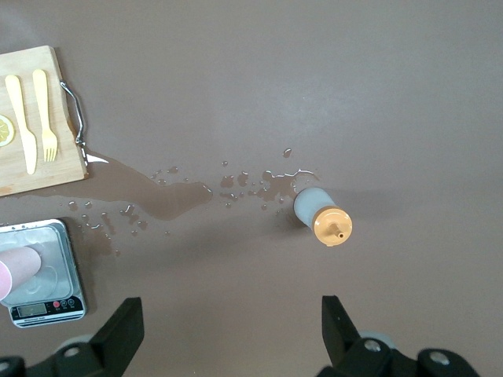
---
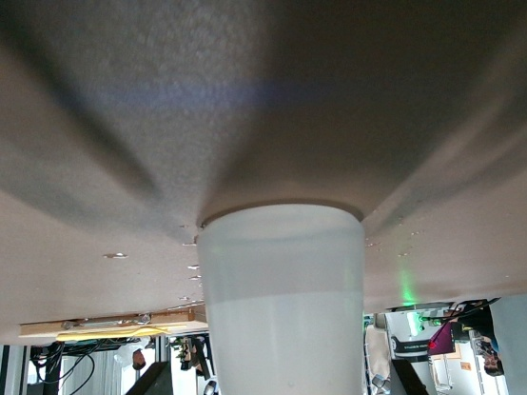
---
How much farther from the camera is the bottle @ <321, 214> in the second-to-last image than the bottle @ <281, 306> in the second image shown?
11.4 in
